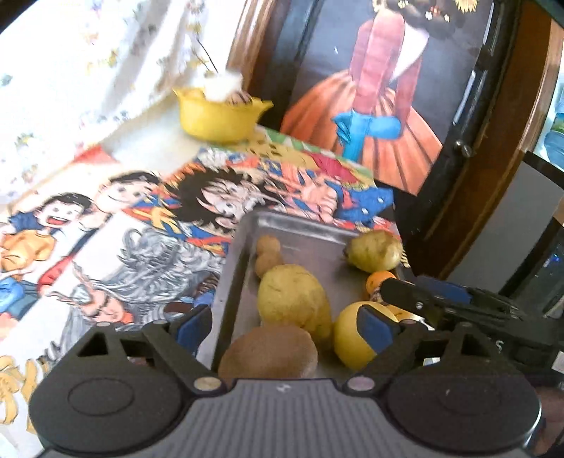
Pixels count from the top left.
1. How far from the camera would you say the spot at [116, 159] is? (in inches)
~13.8 inches
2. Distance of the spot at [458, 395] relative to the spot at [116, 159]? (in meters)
~0.478 meters
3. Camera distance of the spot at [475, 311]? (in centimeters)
~12.8 centimeters
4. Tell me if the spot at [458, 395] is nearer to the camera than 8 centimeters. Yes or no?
Yes
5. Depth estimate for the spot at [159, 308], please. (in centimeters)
~18.4 centimeters
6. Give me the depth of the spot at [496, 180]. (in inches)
~25.1 inches
